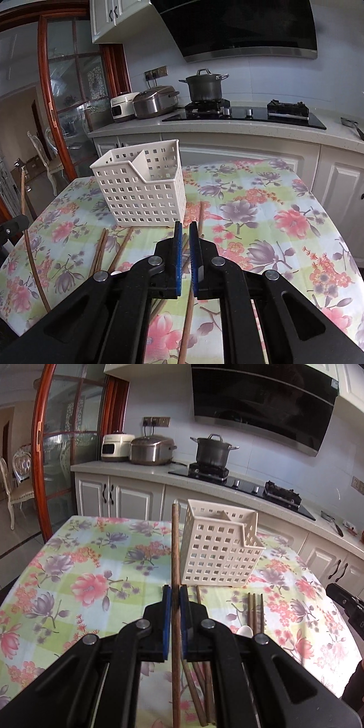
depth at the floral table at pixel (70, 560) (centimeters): 34
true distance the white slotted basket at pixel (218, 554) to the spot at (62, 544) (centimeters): 38
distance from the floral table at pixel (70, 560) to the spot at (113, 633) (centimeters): 21
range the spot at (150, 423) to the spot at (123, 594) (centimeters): 146
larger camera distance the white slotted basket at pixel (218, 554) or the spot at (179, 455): spot at (179, 455)
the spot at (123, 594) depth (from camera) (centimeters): 29
